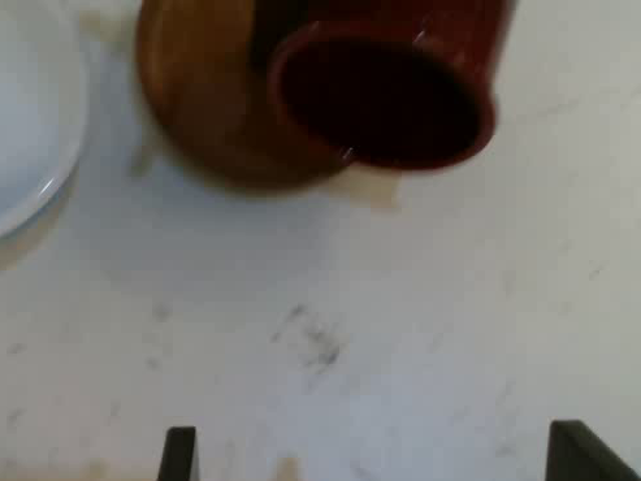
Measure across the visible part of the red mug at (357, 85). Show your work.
Actual size: about 9.2 cm
Opposite edges: (268, 85), (492, 85)
Size in pixels = 492 - 268 = 224 px
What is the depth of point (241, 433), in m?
0.398
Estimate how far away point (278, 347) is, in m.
0.406
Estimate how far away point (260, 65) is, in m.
0.403
